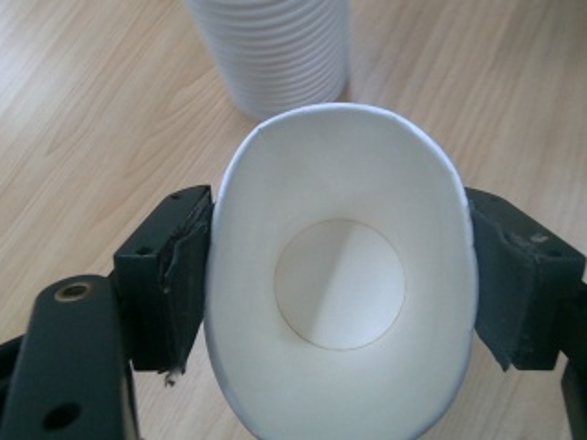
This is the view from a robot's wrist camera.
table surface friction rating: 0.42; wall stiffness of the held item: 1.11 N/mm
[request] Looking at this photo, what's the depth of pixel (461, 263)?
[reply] About 8.5 cm.
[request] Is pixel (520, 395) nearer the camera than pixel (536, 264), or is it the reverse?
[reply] The closer one is pixel (536, 264).
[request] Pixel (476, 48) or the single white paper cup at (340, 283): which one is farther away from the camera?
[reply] Pixel (476, 48) is deeper.
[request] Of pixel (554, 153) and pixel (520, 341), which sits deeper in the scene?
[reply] Pixel (554, 153), it's more distant.
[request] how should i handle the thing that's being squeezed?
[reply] ease off the grip a bit, since the thin wall is already bending out of round.
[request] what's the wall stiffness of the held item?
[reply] 1.11 N/mm
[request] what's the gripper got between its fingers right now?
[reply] a white paper cup
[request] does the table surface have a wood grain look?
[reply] yes, it does
